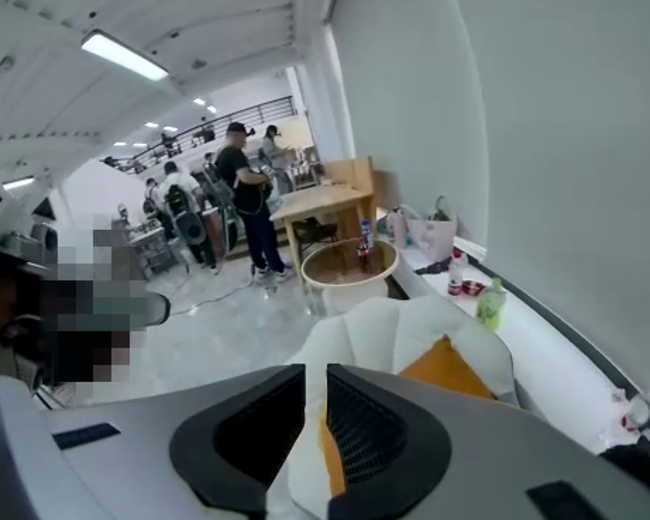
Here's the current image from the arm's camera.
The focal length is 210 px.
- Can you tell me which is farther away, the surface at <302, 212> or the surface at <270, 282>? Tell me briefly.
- The surface at <270, 282> is the more distant one.
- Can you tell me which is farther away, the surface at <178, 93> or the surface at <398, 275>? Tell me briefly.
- The surface at <178, 93> is the more distant one.
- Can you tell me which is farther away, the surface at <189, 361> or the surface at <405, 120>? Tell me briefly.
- The surface at <189, 361> is the more distant one.
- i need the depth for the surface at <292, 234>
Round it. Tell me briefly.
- The surface at <292, 234> sits about 5 ft away.
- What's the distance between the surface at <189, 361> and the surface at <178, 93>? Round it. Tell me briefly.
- Straight line: 11 ft.
